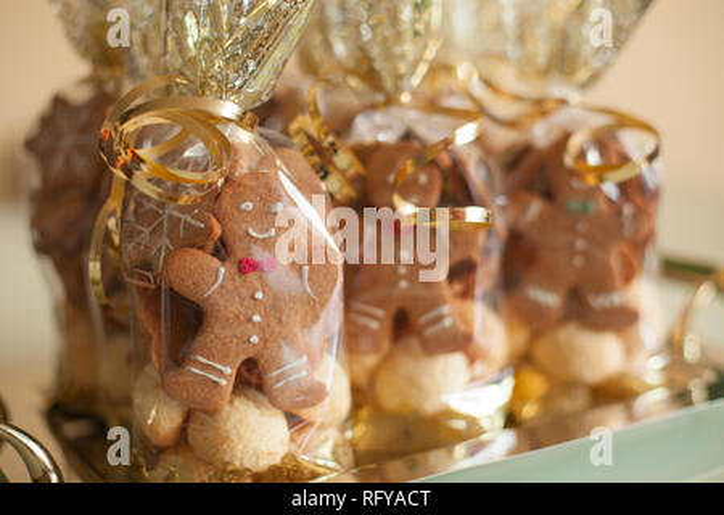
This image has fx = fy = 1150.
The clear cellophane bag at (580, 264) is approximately 6.7 centimetres in width.
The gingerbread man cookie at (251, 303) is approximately 5.3 centimetres in width.
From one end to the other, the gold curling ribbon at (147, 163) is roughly 7.4 centimetres.
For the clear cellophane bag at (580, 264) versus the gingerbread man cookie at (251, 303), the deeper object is the clear cellophane bag.
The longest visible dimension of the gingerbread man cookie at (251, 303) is 8.1 centimetres.
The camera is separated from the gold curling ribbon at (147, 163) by 38.9 centimetres.
